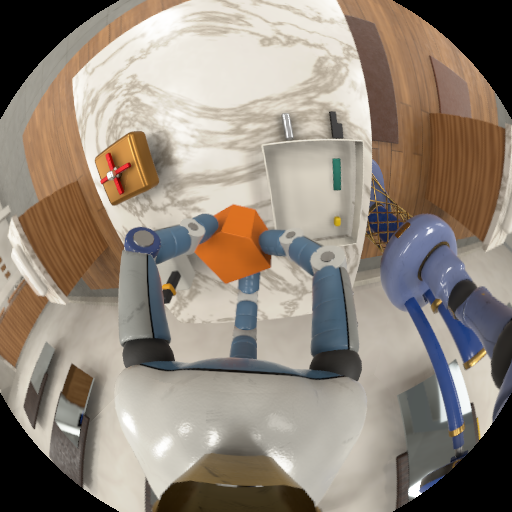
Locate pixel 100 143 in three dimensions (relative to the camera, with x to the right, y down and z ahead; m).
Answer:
(-0.367, -0.265, 0.232)

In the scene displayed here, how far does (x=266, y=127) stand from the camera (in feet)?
0.832

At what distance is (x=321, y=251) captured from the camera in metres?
0.084

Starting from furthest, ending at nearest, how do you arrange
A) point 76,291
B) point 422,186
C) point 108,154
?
point 76,291, point 422,186, point 108,154

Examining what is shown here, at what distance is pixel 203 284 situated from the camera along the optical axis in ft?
1.625

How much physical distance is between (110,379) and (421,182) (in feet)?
11.803

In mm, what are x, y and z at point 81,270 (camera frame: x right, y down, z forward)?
(-1601, 133, 1027)

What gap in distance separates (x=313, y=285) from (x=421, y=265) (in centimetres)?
53.8

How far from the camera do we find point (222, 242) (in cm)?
11.7

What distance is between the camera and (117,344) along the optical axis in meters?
1.420

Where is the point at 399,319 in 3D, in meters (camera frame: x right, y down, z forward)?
(1.306, 0.578, 1.138)

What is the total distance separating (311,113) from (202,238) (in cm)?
30.8

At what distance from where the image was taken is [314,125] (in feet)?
0.804

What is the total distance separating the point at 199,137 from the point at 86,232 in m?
1.756

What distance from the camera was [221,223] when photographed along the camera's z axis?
12.2 centimetres

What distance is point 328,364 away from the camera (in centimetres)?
4.4

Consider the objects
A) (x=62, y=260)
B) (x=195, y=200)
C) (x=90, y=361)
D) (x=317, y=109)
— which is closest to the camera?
(x=317, y=109)

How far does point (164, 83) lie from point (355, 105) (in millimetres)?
368

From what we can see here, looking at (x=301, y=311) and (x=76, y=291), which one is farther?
(x=76, y=291)

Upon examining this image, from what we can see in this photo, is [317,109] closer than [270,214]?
Yes

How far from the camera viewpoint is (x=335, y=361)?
1.73 inches

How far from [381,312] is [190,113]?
1.816 m

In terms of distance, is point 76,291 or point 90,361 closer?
point 90,361
